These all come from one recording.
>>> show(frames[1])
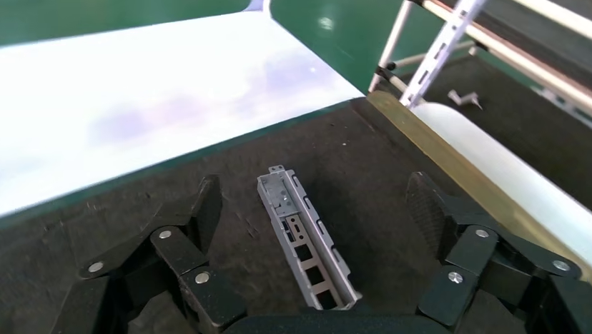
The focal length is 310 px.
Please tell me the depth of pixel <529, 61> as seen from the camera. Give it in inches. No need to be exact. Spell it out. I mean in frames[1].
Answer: thirty inches
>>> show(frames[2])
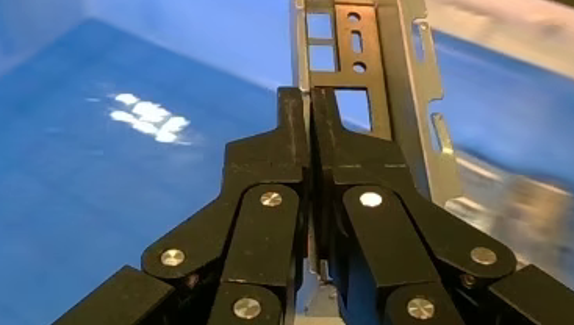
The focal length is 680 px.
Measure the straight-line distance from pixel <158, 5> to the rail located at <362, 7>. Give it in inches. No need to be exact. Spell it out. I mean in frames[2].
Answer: ten inches
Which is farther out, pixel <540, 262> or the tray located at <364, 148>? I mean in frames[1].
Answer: the tray located at <364, 148>
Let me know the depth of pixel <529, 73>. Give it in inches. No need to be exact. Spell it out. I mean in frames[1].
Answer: thirty-one inches
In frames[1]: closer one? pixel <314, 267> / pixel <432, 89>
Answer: pixel <314, 267>
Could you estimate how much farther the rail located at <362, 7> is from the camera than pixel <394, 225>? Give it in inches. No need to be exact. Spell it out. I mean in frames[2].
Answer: three inches
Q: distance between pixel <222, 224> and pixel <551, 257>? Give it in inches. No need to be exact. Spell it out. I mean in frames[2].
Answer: nine inches
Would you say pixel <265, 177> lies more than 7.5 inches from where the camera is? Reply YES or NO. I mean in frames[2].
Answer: NO
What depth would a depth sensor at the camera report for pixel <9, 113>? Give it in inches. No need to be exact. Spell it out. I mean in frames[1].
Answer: fifteen inches
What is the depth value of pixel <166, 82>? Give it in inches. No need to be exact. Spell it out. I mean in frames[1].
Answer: nineteen inches
